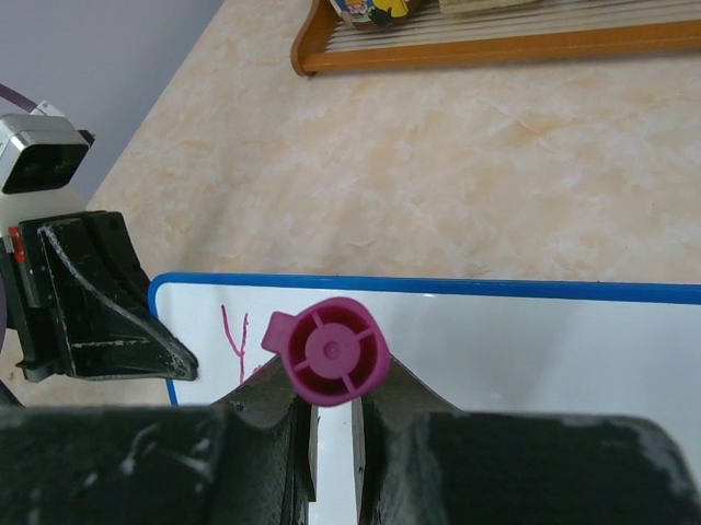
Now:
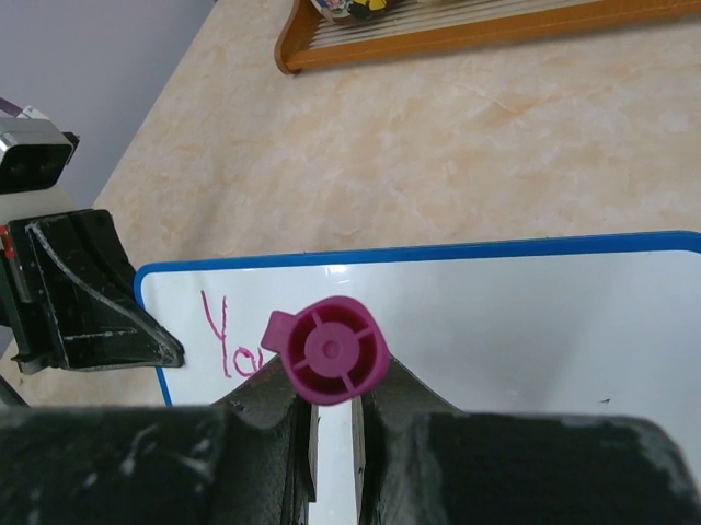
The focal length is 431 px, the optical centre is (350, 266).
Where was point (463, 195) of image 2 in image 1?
[482, 213]
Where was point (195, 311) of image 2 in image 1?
[213, 324]
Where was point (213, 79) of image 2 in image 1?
[223, 74]
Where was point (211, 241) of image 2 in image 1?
[218, 242]
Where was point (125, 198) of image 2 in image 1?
[127, 192]
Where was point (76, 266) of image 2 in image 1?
[89, 271]
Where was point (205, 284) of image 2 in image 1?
[226, 299]
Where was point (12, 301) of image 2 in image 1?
[20, 305]
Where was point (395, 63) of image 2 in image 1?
[415, 73]
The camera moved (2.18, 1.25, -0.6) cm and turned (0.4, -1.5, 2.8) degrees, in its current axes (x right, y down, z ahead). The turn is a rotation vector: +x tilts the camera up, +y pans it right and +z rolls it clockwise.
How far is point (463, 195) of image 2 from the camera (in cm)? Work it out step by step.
In image 1: (482, 213)
Lens distortion: small
With the camera's turn undone = (482, 213) rotated by (-0.4, 1.5, -2.8) degrees = (492, 209)
Parallax in x = 492 - 463 = 29 px
Pixels from centre = 492 - 350 = 142 px
Depth = (focal length · move right - pixels from centre · move ahead) / parallax = (431 · 2.18 - 142 · (-0.6)) / 29 = (939.58 - (-85.2)) / 29 = 1024.78 / 29 = 35.3 cm
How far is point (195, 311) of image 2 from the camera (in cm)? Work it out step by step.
In image 1: (213, 324)
Lens distortion: small
With the camera's turn undone = (213, 324) rotated by (-0.4, 1.5, -2.8) degrees = (228, 333)
Parallax in x = 228 - 195 = 33 px
Pixels from centre = 228 - 350 = -122 px
Depth = (focal length · move right - pixels from centre · move ahead) / parallax = (431 · 2.18 - (-122) · (-0.6)) / 33 = (939.58 - 73.2) / 33 = 866.38 / 33 = 26.3 cm
